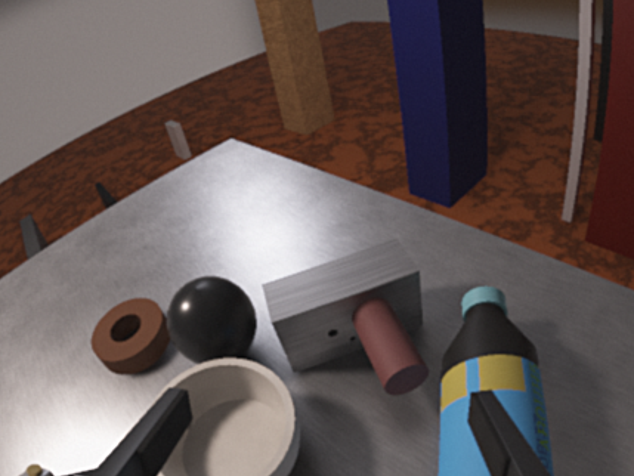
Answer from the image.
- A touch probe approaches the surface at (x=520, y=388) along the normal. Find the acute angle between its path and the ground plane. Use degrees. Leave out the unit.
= 66
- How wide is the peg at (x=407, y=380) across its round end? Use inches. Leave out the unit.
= 1.1
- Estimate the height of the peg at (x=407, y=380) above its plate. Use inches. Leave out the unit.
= 2.3
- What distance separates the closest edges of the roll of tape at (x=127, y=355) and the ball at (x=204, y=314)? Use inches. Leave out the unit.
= 1.0
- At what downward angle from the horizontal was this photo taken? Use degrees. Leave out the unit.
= 37
